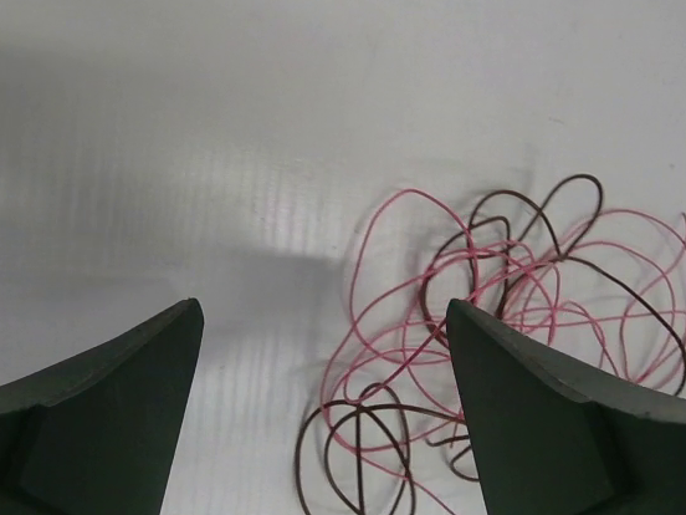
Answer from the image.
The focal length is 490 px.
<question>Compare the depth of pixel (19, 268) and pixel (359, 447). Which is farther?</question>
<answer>pixel (359, 447)</answer>
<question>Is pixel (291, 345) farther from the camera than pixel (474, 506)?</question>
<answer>no</answer>
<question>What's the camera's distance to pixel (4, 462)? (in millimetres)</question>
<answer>~59 mm</answer>
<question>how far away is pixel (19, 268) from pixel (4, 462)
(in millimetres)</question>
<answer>~105 mm</answer>
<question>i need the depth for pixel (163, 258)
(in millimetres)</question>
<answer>~161 mm</answer>
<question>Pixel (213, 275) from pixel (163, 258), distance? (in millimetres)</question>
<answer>~18 mm</answer>
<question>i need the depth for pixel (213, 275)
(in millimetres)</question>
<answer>~168 mm</answer>
